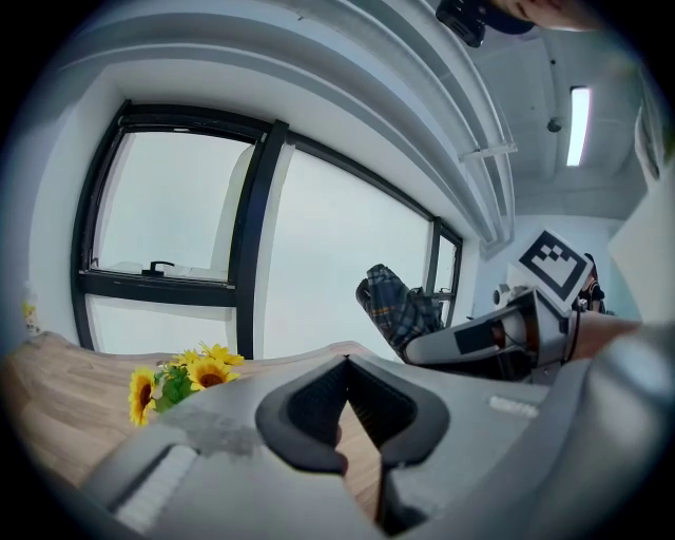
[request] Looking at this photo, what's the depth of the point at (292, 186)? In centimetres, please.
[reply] About 78.7 centimetres.
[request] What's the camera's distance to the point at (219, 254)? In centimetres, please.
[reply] About 63.0 centimetres.
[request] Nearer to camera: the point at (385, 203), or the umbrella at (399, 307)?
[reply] The umbrella at (399, 307).
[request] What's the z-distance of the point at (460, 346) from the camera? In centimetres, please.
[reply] About 10.3 centimetres.
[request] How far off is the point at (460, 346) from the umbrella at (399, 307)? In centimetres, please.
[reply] About 7.1 centimetres.
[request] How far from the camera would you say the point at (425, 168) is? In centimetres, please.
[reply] About 90.7 centimetres.
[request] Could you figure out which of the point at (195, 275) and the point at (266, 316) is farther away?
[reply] The point at (266, 316).
